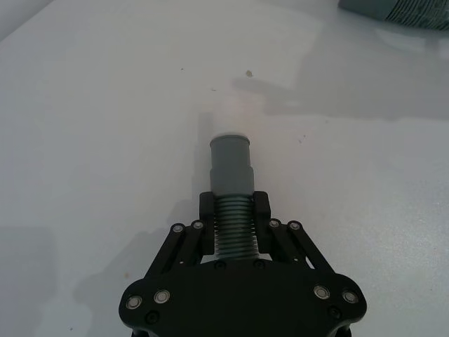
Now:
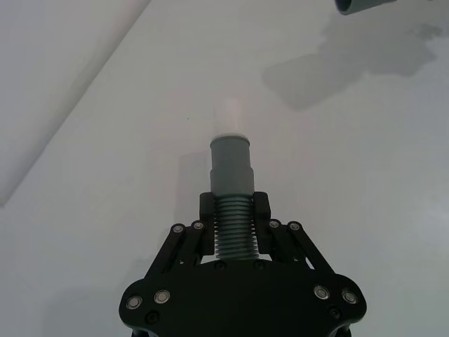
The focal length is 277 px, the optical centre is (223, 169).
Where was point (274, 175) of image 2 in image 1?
[279, 157]
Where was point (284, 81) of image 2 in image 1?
[305, 53]
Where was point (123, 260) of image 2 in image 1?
[78, 229]
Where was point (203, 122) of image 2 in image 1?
[205, 80]
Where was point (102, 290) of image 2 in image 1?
[45, 263]
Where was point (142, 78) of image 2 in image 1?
[137, 12]
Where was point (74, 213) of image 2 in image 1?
[21, 159]
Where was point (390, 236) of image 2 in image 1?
[395, 248]
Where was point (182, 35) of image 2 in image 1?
out of view
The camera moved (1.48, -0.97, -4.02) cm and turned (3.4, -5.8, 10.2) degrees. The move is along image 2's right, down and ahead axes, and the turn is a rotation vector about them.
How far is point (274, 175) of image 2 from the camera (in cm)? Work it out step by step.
In image 1: (279, 157)
Lens distortion: small
Without the rotation = (279, 157) rotated by (-3.4, 5.8, -10.2) degrees = (307, 161)
Disparity in x = 307 − 274 = 33 px
Pixels from centre = 307 − 223 = 84 px
Depth = (focal length × move right − pixels from centre × move ahead) / disparity = (277 × 1.48 − 84 × (-4.02)) / 33 = (409.96 − (-337.68)) / 33 = 747.64 / 33 = 22.7 cm
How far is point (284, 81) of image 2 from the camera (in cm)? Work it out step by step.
In image 1: (305, 53)
Lens distortion: small
Without the rotation = (305, 53) rotated by (-3.4, 5.8, -10.2) degrees = (313, 53)
Disparity in x = 313 − 284 = 29 px
Pixels from centre = 313 − 223 = 90 px
Depth = (focal length × move right − pixels from centre × move ahead) / disparity = (277 × 1.48 − 90 × (-4.02)) / 29 = (409.96 − (-361.8)) / 29 = 771.76 / 29 = 26.6 cm
